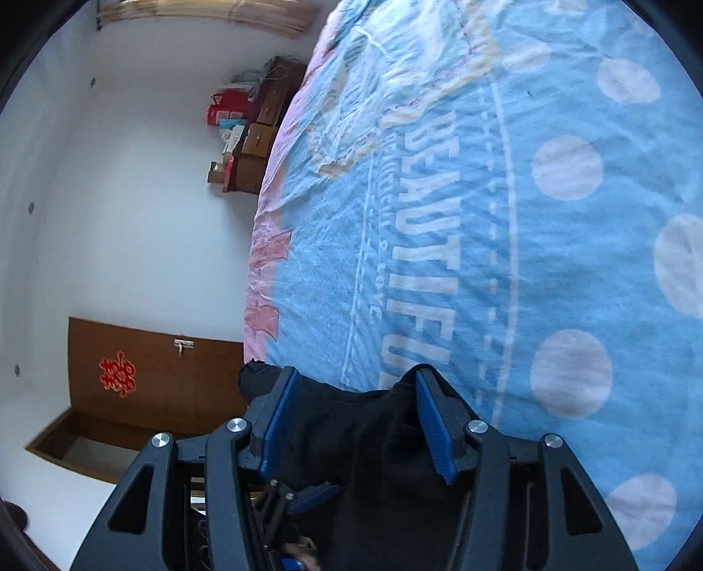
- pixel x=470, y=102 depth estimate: 10.9 cm
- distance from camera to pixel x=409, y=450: 10.8 cm
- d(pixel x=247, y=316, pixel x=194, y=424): 177.6 cm
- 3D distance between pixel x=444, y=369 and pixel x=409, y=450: 4.1 cm
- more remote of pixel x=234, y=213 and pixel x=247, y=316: pixel x=234, y=213
